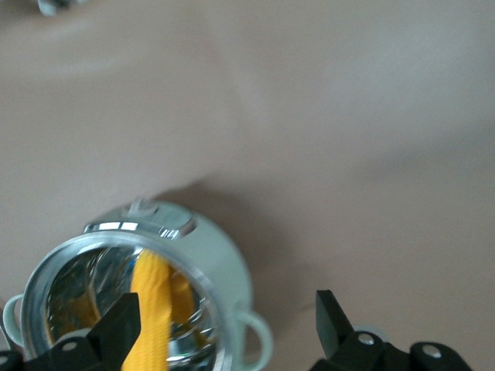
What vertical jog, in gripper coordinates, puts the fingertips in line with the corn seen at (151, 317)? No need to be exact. 0.09 meters down
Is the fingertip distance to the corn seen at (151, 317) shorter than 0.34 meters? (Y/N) Y
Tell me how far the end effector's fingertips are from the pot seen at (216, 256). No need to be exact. 0.17 meters
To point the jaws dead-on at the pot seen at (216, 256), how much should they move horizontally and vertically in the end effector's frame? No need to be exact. 0.02 meters left, then 0.04 meters down
